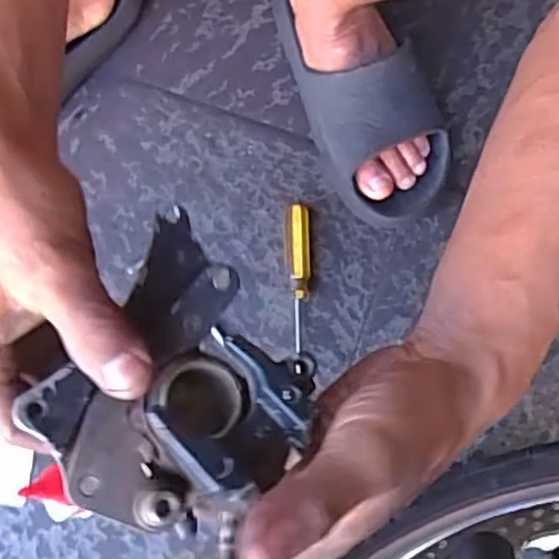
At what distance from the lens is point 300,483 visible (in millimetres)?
235

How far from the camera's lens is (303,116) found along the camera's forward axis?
0.658 metres

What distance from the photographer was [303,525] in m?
0.230

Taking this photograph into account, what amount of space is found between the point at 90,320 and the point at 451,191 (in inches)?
17.47

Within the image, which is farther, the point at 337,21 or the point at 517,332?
the point at 337,21

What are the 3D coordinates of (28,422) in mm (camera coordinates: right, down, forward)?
(-96, 55, 267)

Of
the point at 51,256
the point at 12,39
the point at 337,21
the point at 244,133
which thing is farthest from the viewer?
the point at 244,133

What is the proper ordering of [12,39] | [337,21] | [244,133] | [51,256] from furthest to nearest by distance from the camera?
[244,133]
[337,21]
[12,39]
[51,256]

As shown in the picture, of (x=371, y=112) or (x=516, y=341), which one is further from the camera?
(x=371, y=112)

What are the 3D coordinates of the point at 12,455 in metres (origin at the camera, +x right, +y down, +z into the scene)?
(-0.221, 0.146, 0.578)

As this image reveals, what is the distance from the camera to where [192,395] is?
0.313 meters

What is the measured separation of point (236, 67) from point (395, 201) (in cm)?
20.8

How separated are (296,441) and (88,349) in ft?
0.292

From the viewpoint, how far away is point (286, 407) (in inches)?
10.59

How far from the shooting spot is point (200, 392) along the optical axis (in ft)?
1.031

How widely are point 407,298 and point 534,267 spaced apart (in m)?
0.309

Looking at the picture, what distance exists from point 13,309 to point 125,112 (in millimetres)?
410

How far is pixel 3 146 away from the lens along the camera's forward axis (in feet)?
0.942

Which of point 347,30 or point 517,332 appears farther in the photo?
point 347,30

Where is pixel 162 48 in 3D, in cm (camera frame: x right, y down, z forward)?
(-11.5, -22.6, 67.5)

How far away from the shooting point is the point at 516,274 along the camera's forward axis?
306 millimetres

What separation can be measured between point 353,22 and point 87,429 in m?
0.439

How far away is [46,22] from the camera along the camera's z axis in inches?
13.17
